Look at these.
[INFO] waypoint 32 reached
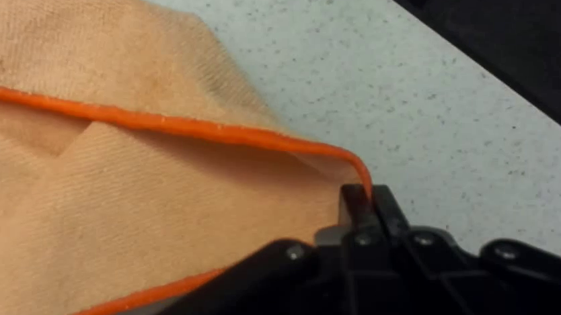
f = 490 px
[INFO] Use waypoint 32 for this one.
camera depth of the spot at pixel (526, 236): 0.245 m
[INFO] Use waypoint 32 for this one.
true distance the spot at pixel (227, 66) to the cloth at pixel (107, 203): 0.076 m
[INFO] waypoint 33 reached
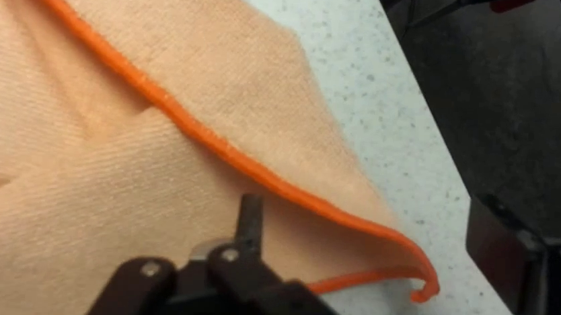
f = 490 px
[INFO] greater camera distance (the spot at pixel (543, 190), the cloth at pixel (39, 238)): the spot at pixel (543, 190)
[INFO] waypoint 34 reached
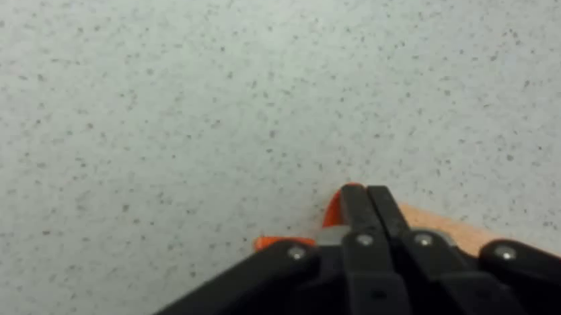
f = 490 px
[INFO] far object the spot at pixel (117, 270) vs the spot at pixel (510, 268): the spot at pixel (117, 270)
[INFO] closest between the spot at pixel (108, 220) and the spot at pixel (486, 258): the spot at pixel (486, 258)
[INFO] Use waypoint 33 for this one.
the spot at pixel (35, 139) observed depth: 0.174 m
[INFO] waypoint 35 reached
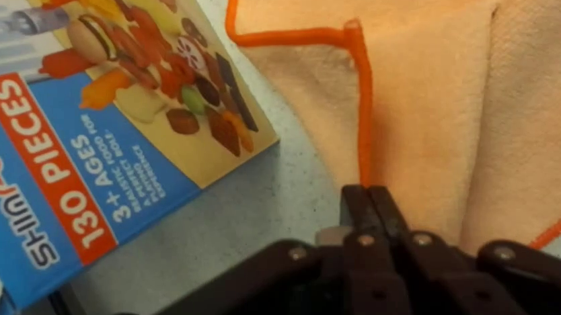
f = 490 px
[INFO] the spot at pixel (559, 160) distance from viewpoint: 0.206 m
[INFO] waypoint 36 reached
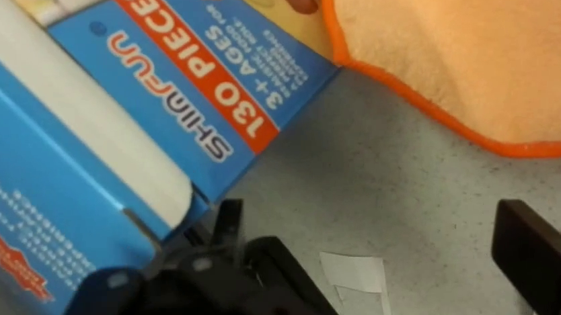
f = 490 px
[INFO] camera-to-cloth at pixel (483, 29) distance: 0.193 m
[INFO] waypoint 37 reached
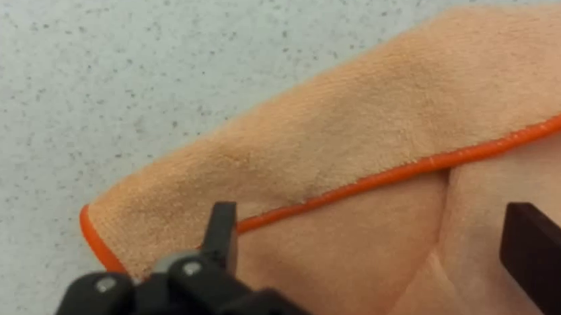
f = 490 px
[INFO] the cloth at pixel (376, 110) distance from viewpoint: 0.185 m
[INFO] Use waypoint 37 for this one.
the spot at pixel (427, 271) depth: 0.191 m
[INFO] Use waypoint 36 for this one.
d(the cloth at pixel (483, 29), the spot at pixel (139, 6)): 0.129 m
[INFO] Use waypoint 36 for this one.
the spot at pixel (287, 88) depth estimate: 0.169 m
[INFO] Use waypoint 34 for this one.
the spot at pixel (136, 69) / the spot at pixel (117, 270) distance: 0.073 m
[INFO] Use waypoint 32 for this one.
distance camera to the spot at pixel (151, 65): 0.200 m
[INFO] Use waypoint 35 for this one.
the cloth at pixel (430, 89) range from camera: 0.198 m
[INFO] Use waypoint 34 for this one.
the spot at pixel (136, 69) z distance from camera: 0.175 m
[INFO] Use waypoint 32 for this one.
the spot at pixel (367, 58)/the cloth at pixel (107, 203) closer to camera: the cloth at pixel (107, 203)
